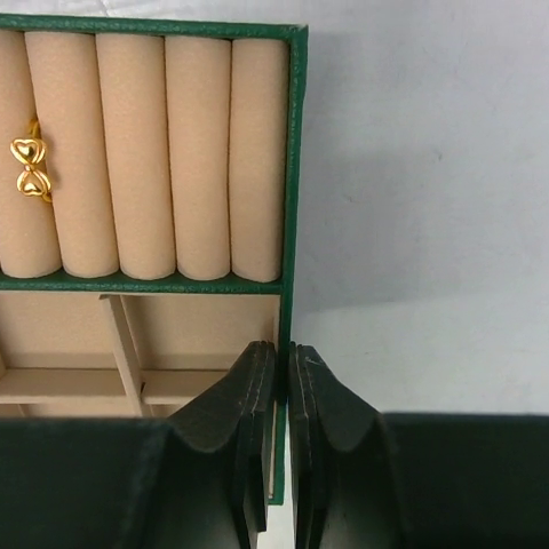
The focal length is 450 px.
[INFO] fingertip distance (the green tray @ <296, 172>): 5.5 cm
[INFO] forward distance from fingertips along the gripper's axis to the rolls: 1.7 cm
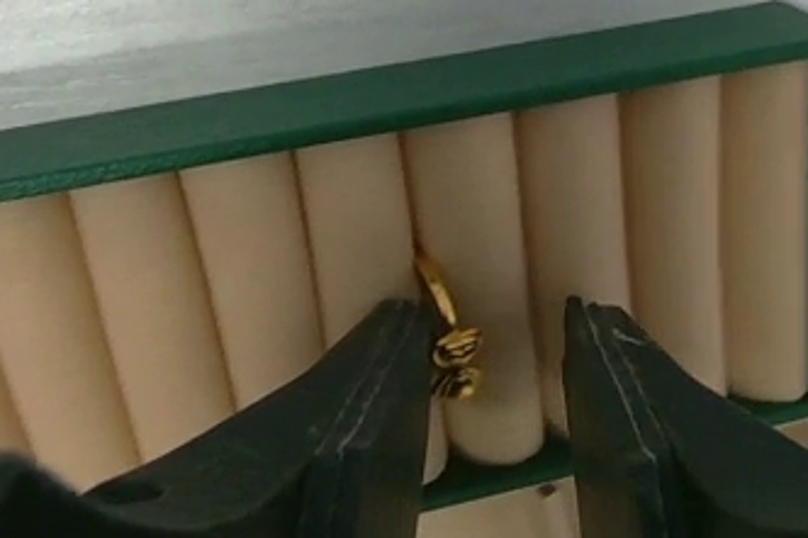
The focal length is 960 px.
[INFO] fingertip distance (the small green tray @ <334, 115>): 3.4 cm
